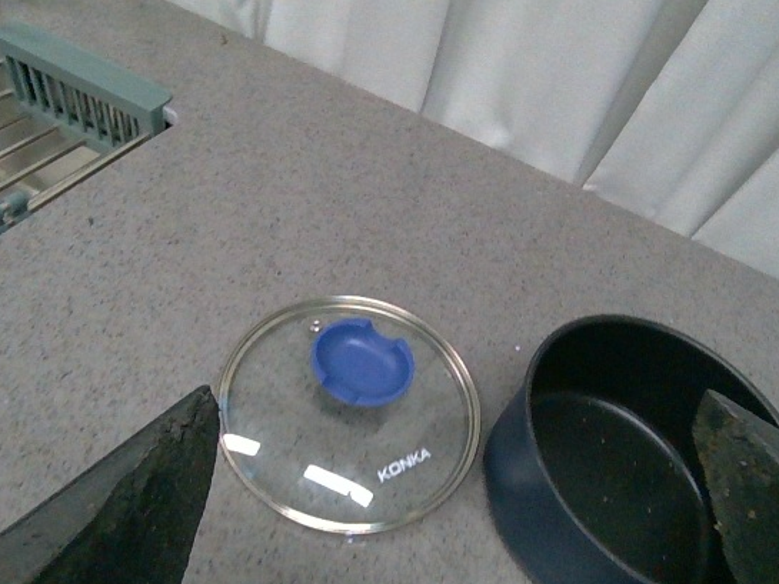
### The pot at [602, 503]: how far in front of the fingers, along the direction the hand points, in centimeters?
17.2cm

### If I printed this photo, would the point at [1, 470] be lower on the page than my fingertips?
yes

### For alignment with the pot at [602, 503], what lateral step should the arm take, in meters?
right 0.120m

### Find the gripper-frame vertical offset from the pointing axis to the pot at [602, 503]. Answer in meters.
down 0.224m

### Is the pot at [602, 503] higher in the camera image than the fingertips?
no

